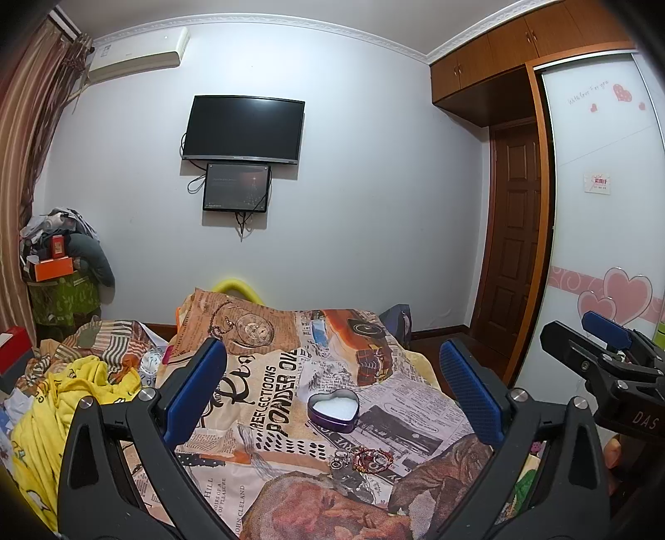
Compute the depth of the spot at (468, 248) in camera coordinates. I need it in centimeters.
About 208.6 cm.

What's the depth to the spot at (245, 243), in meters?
About 1.522 m.

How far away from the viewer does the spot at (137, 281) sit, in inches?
About 52.2 in.

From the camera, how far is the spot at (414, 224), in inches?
About 73.1 in.

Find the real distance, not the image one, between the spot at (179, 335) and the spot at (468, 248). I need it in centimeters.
About 224.4 cm.

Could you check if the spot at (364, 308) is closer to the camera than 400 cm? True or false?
True.

